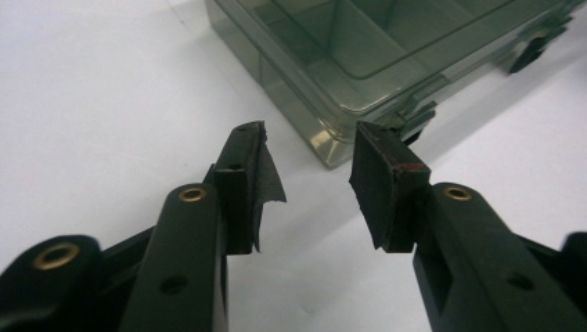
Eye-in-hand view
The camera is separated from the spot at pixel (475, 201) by 7.1 cm.
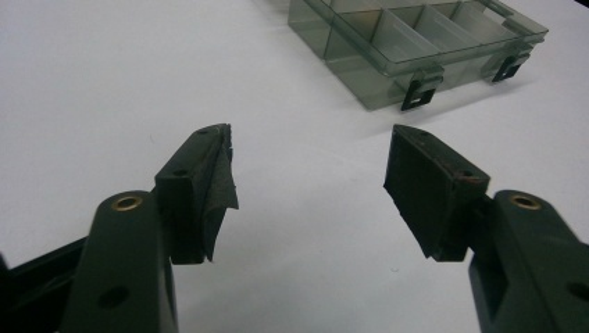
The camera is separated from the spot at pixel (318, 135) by 19.4 cm.
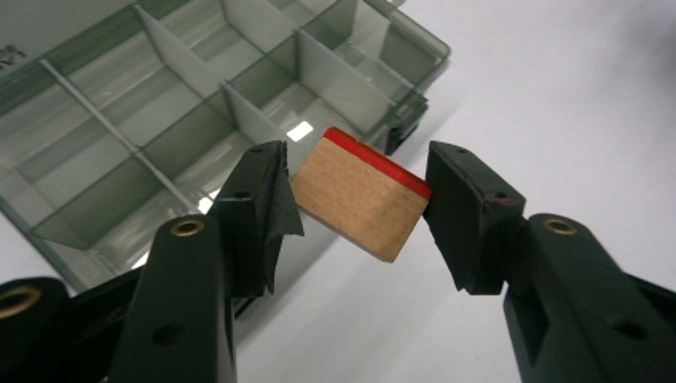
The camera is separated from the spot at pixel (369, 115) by 18.3 cm.
